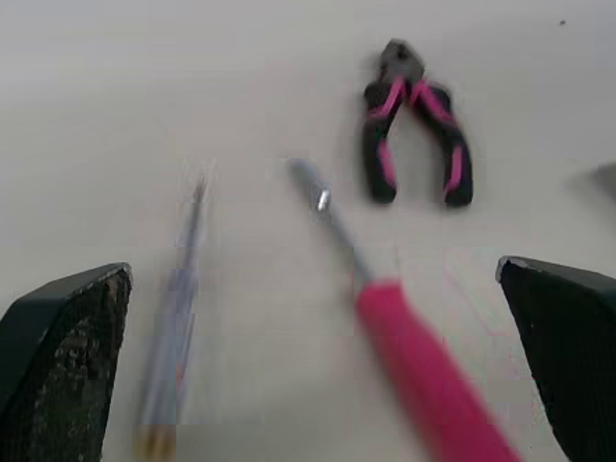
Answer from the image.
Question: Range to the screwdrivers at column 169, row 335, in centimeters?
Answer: About 19.5 cm.

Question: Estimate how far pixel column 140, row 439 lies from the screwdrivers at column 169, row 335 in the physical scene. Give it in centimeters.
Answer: 4.0 cm or so.

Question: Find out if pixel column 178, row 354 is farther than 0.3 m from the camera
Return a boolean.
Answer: false

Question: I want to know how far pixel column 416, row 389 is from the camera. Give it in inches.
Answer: It's 7.0 in away.

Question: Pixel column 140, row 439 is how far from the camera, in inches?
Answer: The camera is 6.5 in from pixel column 140, row 439.

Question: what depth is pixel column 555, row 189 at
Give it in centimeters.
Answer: Maybe 27.2 cm.

